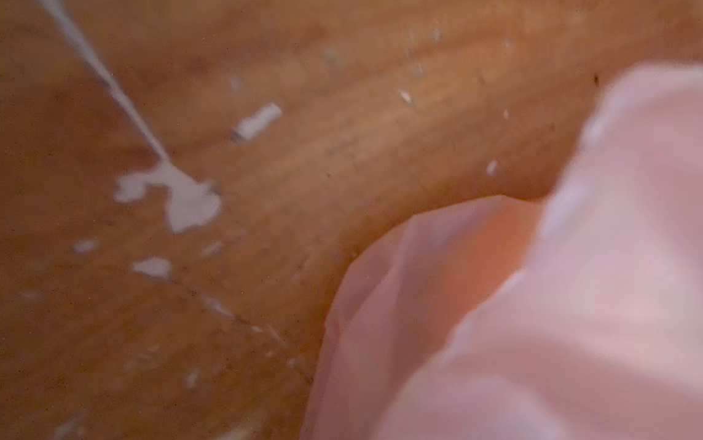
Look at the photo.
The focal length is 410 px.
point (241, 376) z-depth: 103 millimeters
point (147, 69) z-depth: 87 millimeters
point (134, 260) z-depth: 91 millimeters
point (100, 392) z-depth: 93 millimeters
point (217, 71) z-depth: 91 millimeters
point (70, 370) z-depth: 90 millimeters
